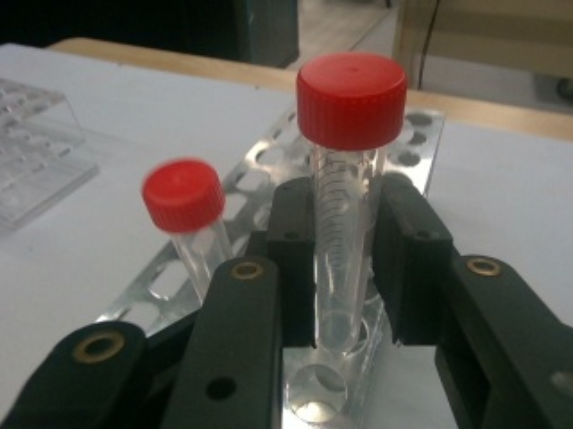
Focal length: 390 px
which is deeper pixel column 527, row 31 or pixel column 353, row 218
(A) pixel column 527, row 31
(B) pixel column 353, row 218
A
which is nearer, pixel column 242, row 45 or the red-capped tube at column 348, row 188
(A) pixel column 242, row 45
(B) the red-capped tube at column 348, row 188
B
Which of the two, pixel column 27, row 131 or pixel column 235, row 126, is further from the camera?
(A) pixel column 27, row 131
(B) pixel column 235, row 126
B
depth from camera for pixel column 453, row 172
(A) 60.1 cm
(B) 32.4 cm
B
